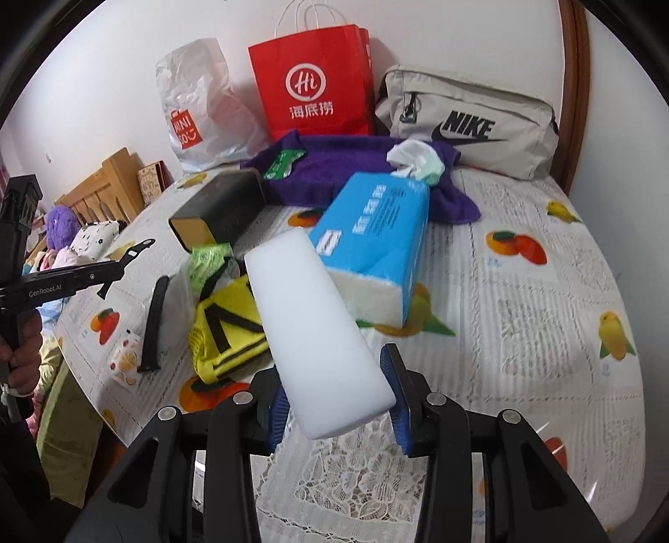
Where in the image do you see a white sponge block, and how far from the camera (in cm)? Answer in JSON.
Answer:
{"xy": [318, 334], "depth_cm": 9.6}

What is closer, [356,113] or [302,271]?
[302,271]

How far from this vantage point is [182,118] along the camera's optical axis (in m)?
0.394

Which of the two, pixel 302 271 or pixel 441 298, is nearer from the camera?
pixel 302 271

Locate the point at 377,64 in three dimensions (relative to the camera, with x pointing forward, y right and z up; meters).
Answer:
(0.418, 0.084, 0.495)

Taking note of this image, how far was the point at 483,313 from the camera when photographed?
201 mm

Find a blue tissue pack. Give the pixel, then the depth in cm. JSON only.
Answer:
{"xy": [376, 238], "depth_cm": 19.1}

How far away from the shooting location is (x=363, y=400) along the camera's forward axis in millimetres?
80

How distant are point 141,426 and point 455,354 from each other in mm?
283

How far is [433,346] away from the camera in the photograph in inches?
7.42

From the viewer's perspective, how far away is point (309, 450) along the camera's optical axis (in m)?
0.147

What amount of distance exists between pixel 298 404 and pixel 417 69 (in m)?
0.518

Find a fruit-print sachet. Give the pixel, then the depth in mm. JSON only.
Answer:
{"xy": [126, 361], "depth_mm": 199}

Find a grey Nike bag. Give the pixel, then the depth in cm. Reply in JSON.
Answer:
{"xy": [468, 125], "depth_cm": 34.2}

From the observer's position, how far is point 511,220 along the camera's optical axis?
0.282 m

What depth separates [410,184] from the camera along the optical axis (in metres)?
0.241

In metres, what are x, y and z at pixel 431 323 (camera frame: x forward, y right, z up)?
(0.203, 0.076, -0.033)

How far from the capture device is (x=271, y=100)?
0.436 m

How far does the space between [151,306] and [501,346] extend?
0.360 meters

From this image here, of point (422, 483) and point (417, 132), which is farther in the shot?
point (417, 132)

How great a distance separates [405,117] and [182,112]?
1.520ft
